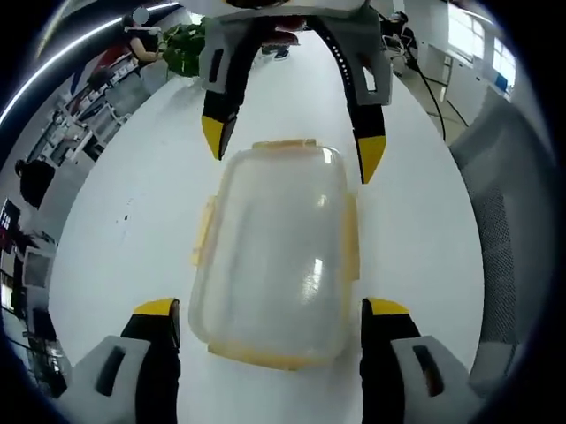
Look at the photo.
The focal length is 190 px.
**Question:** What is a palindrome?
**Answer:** A palindrome is a word or phrase that reads the same forwards and backwards, such as "level".

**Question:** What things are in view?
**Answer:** A translucent container with yellowish clips, a white table, yellow-tipped gripper fingers, a green plant and a grey mesh-like surface are in view.

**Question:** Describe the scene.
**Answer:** A wide-angle camera looks down on a white table in what seems to be a busy indoor workspace. Dark gripper fingers with yellow tips surround a frosted rectangular container. There is a leafy plant towards the back, with cluttered furniture on the left and bright windows at the top right.

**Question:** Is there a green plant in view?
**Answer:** Yes, there is a green plant near the top left.

**Question:** I'm wondering how far the point at (159, 104) is from the point at pixel (133, 203).
**Answer:** The real-world distance between the point at pixel (133, 203) and the point at (159, 104) is approximately 60.5 centimetres.

